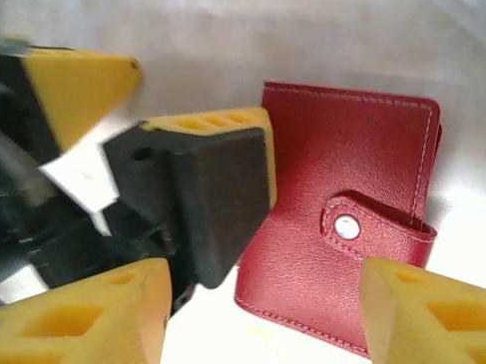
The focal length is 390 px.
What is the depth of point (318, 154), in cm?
15.5
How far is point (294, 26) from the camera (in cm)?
17.9
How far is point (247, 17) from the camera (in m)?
0.191
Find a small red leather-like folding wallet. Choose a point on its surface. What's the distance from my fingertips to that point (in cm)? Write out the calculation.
Where the fingertips would meet: pixel (265, 277), depth ≈ 9.3 cm
Small red leather-like folding wallet: pixel (356, 150), depth ≈ 14.8 cm
Forward = object depth − fingertip depth = 14.8 − 9.3 = 5.5 cm
Right of the fingertips ≈ 3.5 cm
Down from the fingertips ≈ -2.7 cm
Straight-line distance = √(forward² + right² + down²) = √(5.5² + 3.5² + (-2.7)²) = 7.1 cm
